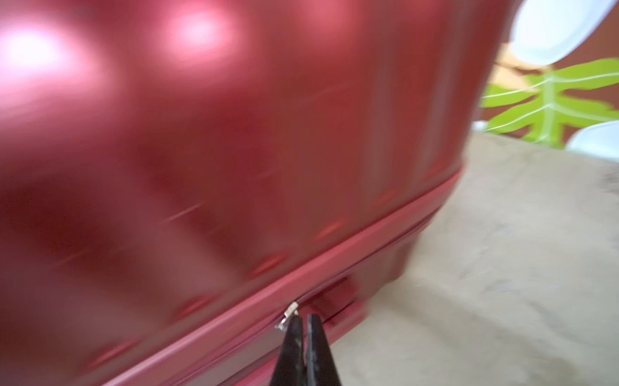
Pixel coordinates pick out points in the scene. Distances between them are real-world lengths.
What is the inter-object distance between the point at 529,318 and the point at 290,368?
0.259 meters

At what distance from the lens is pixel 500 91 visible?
1.252 feet

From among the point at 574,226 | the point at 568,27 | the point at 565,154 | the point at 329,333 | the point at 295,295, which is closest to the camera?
the point at 295,295

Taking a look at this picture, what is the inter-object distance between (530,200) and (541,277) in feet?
0.335

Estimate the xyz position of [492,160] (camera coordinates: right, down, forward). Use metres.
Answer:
(0.266, -0.044, 0.352)

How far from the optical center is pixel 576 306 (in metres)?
0.220

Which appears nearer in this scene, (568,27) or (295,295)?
(295,295)

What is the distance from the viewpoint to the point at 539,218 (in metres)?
0.282

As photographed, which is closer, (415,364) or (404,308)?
(415,364)

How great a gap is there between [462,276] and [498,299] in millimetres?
32

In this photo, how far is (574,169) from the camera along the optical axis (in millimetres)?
326

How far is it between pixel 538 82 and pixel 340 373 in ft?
1.466

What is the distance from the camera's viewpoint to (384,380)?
196 mm

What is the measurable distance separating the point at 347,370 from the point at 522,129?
1.425 ft

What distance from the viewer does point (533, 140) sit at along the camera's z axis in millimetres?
392

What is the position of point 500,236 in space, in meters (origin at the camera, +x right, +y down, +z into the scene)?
(0.214, 0.046, 0.272)

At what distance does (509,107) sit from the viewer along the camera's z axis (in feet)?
1.267

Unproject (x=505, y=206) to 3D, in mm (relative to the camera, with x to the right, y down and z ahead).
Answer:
(240, 16, 297)

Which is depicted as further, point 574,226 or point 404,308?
point 574,226

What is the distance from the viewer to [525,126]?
0.388 meters

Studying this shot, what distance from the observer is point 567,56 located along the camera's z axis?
321 mm

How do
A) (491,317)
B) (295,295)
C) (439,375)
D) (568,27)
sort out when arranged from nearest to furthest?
(295,295)
(439,375)
(491,317)
(568,27)
